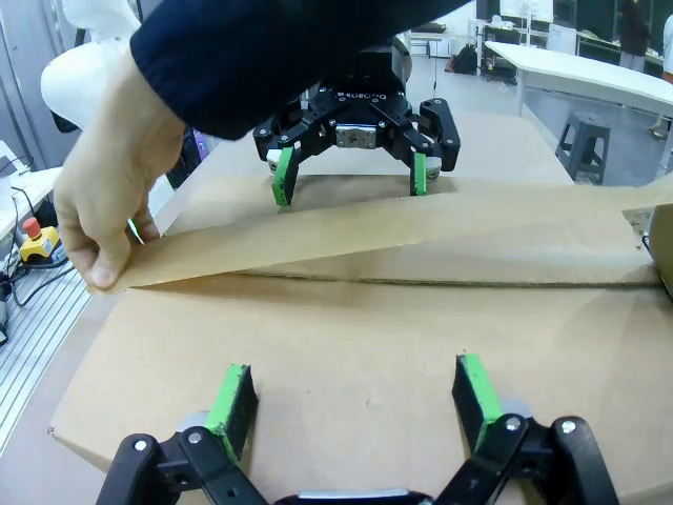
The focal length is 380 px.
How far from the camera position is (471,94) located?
3.40 metres

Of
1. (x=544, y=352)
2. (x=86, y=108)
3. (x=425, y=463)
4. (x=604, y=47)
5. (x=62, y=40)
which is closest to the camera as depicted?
(x=425, y=463)

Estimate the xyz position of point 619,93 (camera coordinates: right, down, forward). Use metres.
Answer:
(1.045, -0.623, 1.023)

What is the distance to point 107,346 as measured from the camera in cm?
16.0

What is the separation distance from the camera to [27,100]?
2.00 metres

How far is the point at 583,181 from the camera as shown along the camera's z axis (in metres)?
2.02

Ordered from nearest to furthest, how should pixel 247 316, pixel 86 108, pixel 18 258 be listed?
pixel 247 316, pixel 86 108, pixel 18 258

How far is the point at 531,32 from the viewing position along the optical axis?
3.33 meters

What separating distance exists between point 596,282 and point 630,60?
564.0 cm

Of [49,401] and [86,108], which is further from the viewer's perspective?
[86,108]

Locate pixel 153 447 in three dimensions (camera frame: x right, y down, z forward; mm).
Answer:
(-50, 50, 86)

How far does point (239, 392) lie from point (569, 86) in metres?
1.47

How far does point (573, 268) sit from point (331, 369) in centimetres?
14.8

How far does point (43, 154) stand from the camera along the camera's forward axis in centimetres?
233.9

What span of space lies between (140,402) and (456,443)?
5.01 inches

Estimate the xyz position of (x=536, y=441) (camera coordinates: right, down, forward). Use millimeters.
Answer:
(55, 49, 86)

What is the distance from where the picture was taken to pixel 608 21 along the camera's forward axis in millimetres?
4006

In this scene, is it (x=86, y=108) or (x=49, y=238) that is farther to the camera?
(x=49, y=238)

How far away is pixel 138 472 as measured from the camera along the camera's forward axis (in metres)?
0.08

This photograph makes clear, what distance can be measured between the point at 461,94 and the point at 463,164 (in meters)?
3.42

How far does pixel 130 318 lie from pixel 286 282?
0.09 metres

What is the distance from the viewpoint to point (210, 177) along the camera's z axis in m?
0.56

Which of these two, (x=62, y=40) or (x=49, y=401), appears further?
(x=62, y=40)
